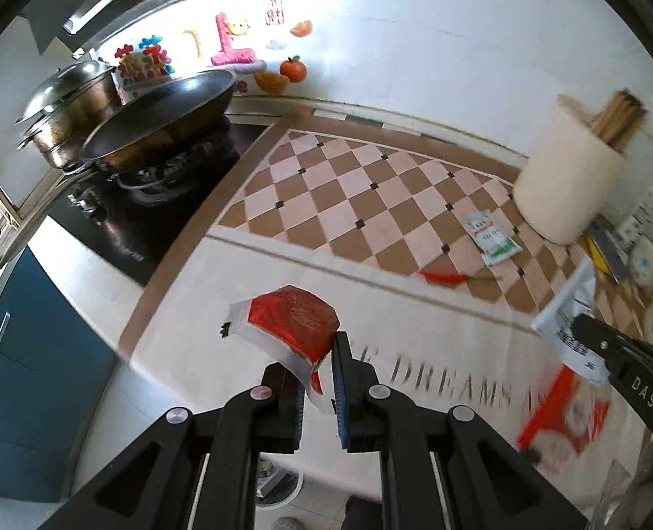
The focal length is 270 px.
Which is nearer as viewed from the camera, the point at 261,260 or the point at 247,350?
the point at 247,350

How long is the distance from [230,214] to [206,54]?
47.1cm

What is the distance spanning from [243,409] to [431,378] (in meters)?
0.278

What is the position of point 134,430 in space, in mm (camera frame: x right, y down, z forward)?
(-885, 775, 853)

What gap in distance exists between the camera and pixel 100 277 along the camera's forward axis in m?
0.371

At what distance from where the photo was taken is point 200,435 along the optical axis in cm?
6.1

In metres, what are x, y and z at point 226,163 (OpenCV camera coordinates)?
(-0.202, -0.209, 0.503)

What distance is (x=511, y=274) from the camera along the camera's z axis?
0.359 m

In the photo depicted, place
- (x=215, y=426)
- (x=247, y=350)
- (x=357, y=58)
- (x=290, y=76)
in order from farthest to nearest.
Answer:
(x=290, y=76) → (x=357, y=58) → (x=247, y=350) → (x=215, y=426)

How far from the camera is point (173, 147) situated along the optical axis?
1.144 ft

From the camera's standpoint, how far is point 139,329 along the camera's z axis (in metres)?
0.319

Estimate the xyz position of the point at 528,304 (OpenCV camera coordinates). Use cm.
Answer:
(30.9, 5.9, 32.9)

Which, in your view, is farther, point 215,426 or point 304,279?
point 304,279

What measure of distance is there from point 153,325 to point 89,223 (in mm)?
373

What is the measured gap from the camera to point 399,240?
39.4 cm

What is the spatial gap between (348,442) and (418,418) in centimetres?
2.1

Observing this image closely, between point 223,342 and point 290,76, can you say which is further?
point 290,76

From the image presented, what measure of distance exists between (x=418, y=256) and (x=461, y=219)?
4.93 inches

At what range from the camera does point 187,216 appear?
1.405 feet

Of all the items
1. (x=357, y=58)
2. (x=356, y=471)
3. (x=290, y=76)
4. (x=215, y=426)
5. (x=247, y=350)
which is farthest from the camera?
(x=290, y=76)

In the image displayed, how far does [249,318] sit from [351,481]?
0.257 metres

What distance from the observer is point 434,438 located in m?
0.063

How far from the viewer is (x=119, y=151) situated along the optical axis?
294mm
